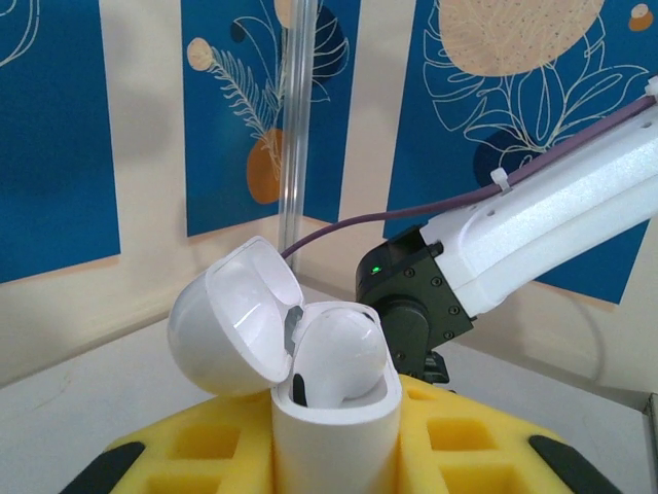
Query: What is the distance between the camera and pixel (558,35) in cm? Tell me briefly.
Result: The camera is 59.7 centimeters from pixel (558,35).
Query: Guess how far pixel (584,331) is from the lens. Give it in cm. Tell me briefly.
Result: 65.8 centimeters from the camera.
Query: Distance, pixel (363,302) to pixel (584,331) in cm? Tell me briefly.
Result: It's about 58.3 centimeters.
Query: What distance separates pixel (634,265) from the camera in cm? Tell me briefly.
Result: The camera is 60.0 centimeters from pixel (634,265).
